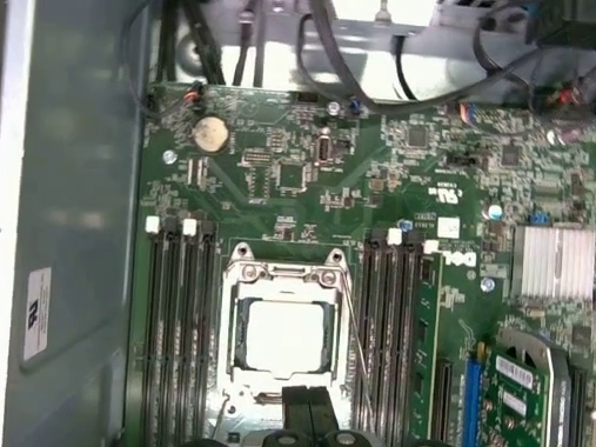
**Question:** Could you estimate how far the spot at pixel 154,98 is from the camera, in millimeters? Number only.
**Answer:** 266

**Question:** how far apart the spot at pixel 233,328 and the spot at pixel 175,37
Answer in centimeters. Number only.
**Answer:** 18.2

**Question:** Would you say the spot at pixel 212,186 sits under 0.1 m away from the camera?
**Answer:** no

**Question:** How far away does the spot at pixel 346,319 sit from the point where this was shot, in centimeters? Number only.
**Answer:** 27.6

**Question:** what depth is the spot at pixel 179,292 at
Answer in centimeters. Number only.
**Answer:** 26.9

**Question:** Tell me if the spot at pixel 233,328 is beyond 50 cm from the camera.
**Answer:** no

